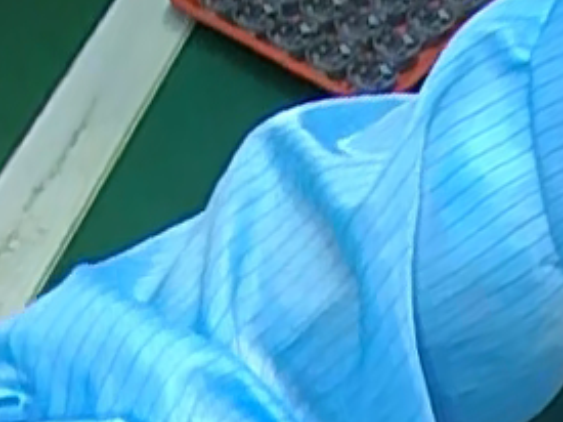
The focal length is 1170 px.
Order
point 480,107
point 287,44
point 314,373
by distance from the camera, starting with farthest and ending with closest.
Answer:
point 287,44
point 314,373
point 480,107

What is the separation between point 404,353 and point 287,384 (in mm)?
47

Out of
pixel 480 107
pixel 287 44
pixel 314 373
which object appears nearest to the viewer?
pixel 480 107

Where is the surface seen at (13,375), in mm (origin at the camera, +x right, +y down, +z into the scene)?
(-75, 46, 341)

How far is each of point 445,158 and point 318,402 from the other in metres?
0.08

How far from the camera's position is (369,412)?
0.33 metres

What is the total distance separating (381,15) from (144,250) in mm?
305

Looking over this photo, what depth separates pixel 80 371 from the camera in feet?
1.06

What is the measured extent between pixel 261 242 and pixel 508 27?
0.308 ft

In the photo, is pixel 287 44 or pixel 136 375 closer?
pixel 136 375

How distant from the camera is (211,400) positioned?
314 millimetres

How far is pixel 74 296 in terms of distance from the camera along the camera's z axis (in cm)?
32.8

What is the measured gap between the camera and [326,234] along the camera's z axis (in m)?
0.33

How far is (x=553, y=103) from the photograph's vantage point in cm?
29.3

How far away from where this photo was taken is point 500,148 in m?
0.30

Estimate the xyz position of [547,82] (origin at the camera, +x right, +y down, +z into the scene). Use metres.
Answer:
(0.068, -0.033, 0.294)

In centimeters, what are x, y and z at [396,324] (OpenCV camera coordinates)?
(3.0, 2.9, 30.4)

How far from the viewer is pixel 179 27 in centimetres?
66.9

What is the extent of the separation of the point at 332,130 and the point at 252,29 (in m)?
0.30

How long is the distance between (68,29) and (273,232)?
496mm

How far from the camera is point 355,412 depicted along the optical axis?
33.6 centimetres

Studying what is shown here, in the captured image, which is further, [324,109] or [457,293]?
[324,109]

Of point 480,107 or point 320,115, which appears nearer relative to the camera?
point 480,107
